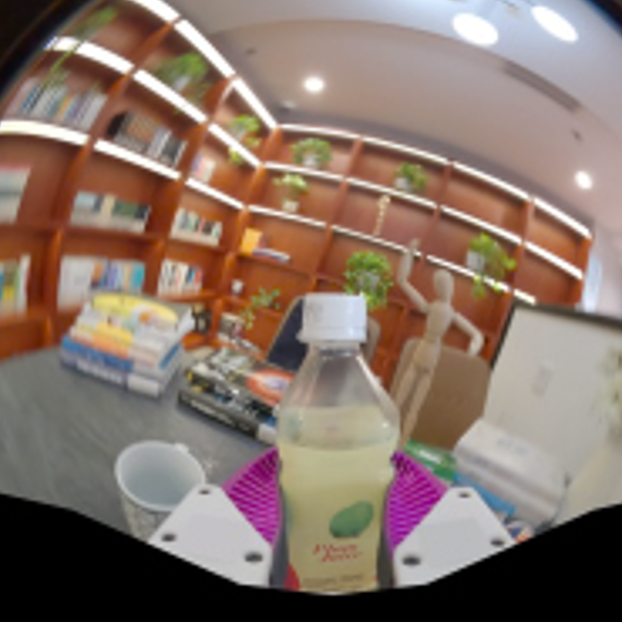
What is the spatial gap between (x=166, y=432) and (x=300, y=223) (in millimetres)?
2334

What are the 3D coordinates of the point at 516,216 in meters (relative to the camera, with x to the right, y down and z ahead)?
(1.786, -0.874, 2.033)

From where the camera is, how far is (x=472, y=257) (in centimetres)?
204.3

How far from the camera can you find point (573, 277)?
1889 mm

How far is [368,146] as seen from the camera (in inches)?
88.01

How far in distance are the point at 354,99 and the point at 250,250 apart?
1.58 m

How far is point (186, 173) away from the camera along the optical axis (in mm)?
1594

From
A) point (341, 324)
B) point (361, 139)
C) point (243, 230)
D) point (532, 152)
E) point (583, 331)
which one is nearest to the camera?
point (341, 324)

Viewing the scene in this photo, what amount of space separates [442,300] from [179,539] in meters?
0.41

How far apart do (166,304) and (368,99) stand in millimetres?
2193

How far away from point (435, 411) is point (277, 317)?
1.73 metres

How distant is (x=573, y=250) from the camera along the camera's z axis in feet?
6.16

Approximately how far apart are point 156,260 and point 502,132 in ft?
8.44

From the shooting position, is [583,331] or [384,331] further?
[384,331]

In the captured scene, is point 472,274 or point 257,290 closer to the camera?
point 472,274

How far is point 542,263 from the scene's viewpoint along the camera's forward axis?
1.98 metres

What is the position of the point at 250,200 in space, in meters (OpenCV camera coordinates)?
(-0.548, -0.986, 2.449)

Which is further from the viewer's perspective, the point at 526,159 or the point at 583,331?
the point at 526,159

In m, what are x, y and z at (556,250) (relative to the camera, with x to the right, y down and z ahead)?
(2.218, -0.605, 1.931)

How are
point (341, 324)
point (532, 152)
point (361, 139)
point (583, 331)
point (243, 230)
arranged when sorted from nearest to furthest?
point (341, 324)
point (583, 331)
point (532, 152)
point (361, 139)
point (243, 230)

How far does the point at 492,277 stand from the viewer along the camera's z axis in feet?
6.66

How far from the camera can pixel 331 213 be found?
2.41 metres

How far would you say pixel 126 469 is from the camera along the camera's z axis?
0.566 ft
